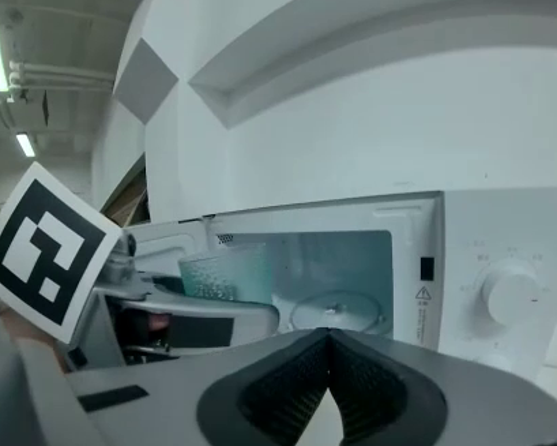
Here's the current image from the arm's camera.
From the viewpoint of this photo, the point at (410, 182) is 14.5 inches away.
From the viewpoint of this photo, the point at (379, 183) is 16.4 inches away.
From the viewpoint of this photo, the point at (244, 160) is 27.7 inches away.
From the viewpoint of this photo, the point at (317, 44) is 18.3 inches away.
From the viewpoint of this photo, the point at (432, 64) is 11.5 inches away.
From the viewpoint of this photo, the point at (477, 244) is 3.5 inches away.
